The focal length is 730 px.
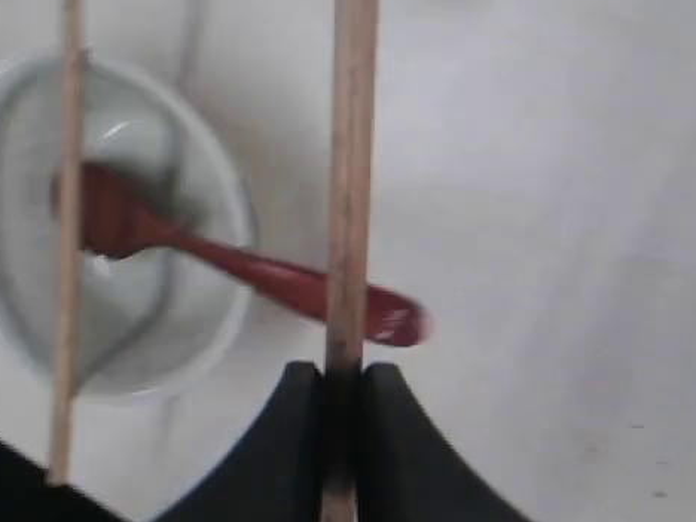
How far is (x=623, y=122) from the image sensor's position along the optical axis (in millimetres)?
238

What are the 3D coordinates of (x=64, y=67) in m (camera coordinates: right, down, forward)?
(-0.097, -0.066, 0.247)

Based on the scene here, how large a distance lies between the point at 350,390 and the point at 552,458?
186mm

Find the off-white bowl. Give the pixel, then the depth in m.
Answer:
(3, 292), 0.283 m

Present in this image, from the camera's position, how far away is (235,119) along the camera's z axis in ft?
0.92

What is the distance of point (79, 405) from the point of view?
33.9cm

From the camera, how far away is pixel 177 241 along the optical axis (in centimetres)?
24.6

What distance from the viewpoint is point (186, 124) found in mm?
226

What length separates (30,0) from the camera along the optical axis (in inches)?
11.74

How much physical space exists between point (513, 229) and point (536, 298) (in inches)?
1.00

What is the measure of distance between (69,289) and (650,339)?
204 mm

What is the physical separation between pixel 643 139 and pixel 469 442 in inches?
4.92

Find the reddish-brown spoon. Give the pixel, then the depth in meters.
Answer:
[226, 266], 0.224 meters

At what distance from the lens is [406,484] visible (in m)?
0.08

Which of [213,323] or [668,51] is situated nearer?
[668,51]

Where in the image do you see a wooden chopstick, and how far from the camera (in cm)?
(353, 128), 10.1 cm

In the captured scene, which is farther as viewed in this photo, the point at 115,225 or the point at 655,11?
the point at 115,225

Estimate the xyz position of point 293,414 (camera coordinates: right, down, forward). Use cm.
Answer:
(-0.7, 2.0, 9.7)

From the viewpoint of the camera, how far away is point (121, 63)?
0.764 ft

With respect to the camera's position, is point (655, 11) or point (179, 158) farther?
point (179, 158)
